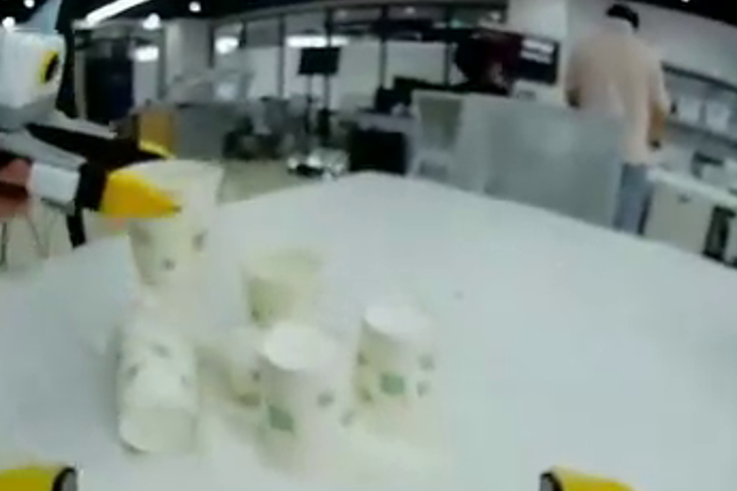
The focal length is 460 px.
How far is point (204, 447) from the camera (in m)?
0.296
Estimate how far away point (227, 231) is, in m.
0.733
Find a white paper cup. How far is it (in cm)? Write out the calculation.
Pixel: (283, 278)
Endpoints: (246, 287), (319, 287)
Apparent size = 319 - 246 = 73 px
Physical size ≈ 6.0 cm
Depth = focal length · physical size / apparent size = 460 · 6.0 / 73 = 37.8 cm
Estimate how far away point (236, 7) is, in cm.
498.6
